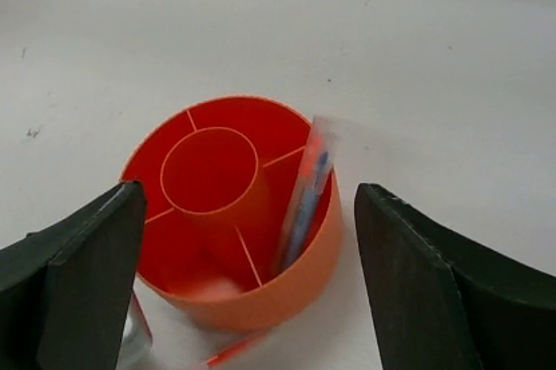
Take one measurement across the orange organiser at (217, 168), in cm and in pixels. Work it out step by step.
Physical size ≈ 16.0 cm
Edge pixels: (216, 99), (254, 329)
Apparent size = √((254 − 216)² + (329 − 99)²) = 233 px
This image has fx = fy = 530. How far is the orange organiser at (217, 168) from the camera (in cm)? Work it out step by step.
Depth = focal length × physical size ÷ apparent size = 530 × 16.0 ÷ 233 = 36.4 cm
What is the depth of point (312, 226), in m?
0.342
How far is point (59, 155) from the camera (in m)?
0.518
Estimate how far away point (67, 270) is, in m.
0.091
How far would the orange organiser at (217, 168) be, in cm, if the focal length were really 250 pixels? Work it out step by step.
Depth = focal length × physical size ÷ apparent size = 250 × 16.0 ÷ 233 = 17.2 cm
